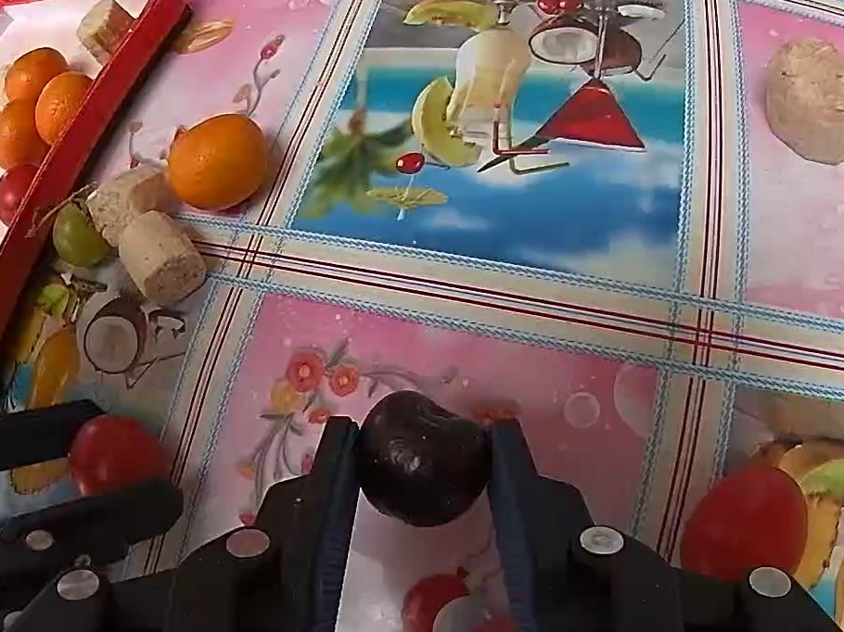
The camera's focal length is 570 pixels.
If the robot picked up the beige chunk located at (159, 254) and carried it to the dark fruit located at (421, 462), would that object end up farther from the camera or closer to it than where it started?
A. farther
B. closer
B. closer
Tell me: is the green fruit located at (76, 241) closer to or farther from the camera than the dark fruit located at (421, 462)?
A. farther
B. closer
A. farther
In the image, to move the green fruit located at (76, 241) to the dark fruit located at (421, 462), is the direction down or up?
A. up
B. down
B. down
